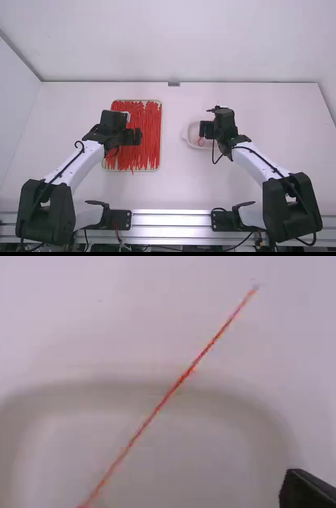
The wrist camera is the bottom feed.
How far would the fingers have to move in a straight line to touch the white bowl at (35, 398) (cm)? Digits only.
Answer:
12.5
